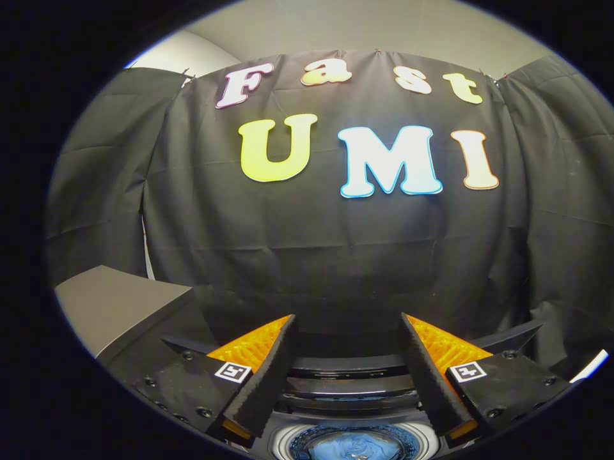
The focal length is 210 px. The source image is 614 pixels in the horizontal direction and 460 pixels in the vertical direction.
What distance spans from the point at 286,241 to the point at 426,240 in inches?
19.63

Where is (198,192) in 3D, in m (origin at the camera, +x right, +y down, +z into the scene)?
(-0.459, -0.177, 0.777)

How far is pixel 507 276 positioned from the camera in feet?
1.83

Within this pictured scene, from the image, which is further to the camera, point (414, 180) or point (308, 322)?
point (308, 322)

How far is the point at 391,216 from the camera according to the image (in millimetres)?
659

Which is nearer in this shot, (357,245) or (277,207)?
(357,245)

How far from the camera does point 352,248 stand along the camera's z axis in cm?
69.8

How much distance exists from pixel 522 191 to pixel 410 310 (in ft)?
2.48

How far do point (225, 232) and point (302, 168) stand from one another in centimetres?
40.8

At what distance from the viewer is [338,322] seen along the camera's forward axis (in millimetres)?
719

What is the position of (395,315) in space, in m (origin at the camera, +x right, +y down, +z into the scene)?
(0.316, 0.367, 0.667)

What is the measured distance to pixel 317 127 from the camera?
71.9 centimetres

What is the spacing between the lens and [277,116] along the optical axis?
2.473ft

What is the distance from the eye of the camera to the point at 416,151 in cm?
62.4

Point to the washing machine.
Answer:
(350, 377)

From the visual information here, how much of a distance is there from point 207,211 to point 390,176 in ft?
2.33

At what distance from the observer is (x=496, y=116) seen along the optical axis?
0.53 metres
